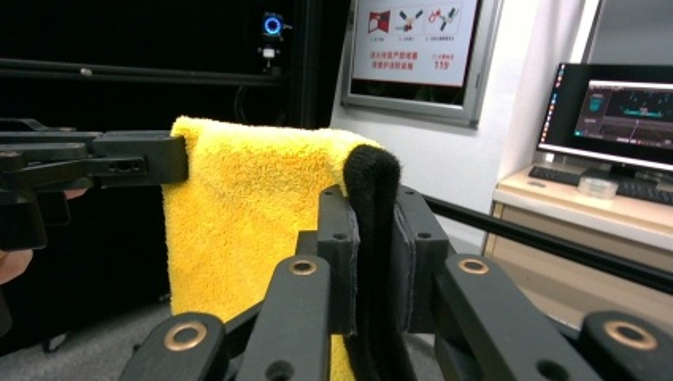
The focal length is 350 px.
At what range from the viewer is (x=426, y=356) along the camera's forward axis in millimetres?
1386

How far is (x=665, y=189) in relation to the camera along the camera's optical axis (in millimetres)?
1199

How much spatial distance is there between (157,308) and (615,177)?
2019 mm

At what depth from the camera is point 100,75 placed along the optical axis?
916mm

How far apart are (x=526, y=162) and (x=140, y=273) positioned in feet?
5.51

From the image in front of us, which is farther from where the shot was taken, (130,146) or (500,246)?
(500,246)

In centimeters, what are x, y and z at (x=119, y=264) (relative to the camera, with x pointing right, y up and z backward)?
(-86.0, -29.5, -136.5)

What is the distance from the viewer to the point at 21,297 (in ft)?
3.82

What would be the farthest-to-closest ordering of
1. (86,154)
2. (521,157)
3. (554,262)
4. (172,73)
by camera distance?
(521,157) → (554,262) → (172,73) → (86,154)

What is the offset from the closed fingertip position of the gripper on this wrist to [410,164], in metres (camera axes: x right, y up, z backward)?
(0.295, 0.113, -1.299)

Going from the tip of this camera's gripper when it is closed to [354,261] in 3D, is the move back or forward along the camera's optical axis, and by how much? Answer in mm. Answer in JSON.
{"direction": "back", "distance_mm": 35}

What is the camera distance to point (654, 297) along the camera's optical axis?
991mm

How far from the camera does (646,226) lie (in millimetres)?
953

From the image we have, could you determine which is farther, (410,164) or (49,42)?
(410,164)

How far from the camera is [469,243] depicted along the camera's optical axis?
4.320 ft

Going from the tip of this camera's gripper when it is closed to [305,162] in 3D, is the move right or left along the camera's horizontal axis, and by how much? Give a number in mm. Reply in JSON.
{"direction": "left", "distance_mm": 20}

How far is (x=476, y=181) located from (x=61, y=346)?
169.9 centimetres

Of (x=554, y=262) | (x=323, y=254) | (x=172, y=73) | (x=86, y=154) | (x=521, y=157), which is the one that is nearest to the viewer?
(x=323, y=254)

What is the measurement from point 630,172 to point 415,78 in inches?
35.70

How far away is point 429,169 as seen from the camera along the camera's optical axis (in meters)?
1.36

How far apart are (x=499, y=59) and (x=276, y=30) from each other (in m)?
0.78

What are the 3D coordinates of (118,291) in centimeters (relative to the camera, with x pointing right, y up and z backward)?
(-89.0, -41.4, -140.1)

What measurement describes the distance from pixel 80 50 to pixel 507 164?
137.2 cm

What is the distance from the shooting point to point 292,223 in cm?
15.4

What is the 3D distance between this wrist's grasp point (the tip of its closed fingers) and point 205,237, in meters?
0.11

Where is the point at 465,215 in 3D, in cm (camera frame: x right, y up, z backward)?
(36.9, -7.1, -97.9)
